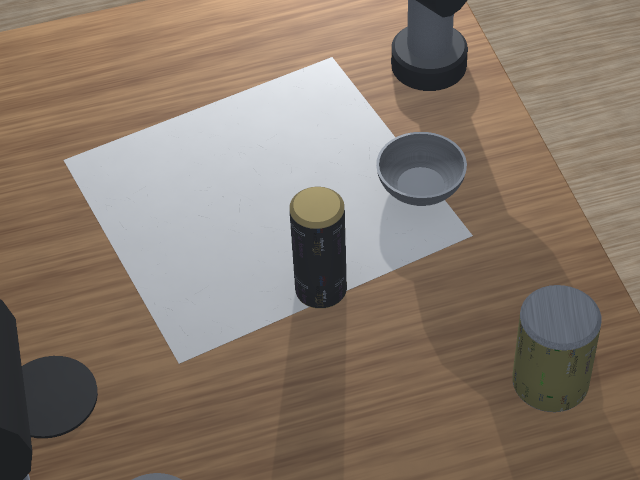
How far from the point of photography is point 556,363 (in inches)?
51.98

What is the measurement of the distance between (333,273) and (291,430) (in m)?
0.162

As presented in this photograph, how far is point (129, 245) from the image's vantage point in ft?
5.042

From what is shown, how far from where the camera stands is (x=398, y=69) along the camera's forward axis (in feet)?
5.470

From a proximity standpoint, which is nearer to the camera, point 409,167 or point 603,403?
point 603,403

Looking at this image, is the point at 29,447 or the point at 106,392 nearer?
the point at 29,447

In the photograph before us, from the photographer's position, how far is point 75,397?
55.50 inches

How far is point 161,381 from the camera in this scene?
4.671 ft

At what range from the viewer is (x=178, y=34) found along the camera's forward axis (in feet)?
5.737

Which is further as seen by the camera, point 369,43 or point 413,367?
point 369,43

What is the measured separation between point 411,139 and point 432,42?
0.127 meters

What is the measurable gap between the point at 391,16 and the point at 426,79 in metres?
0.141

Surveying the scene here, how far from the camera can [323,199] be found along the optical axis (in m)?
1.391

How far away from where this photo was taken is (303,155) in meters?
1.613

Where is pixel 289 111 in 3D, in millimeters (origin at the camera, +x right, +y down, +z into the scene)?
(-35, -147, 1658)

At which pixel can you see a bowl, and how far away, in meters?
(421, 168), 1.589 meters

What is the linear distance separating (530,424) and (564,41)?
183.0cm

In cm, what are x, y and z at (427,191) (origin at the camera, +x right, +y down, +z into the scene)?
(11.6, -5.2, 156.7)
